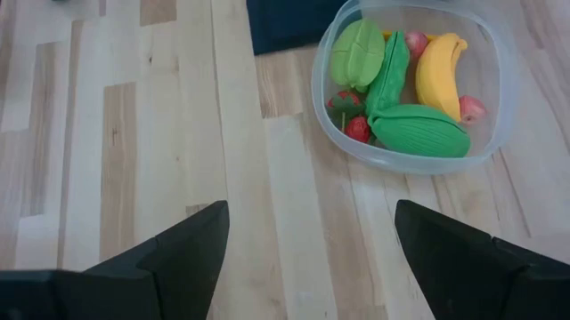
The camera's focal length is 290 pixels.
Q: Tell me the distance between the camera and the point at 198,258. A rough figure will do.
A: 8 centimetres
Q: How far off is the point at 156,58 from whoever took this picture? A rough figure will do.
A: 34 centimetres
Q: How far would I have to move to get from the point at 261,136 to the point at 85,152 in a straight line? A rough figure will do.
A: 19 centimetres
Q: Range to the point at 523,297? A rough figure will do.
A: 6 centimetres
Q: Which sits in front relative to the camera, the point at 126,205 or the point at 426,124?
A: the point at 426,124
Q: Quick one: depth of the point at 85,152? A rough figure will do.
A: 31 centimetres
Q: Estimate depth: the point at 261,136. A rough figure will do.
A: 30 centimetres
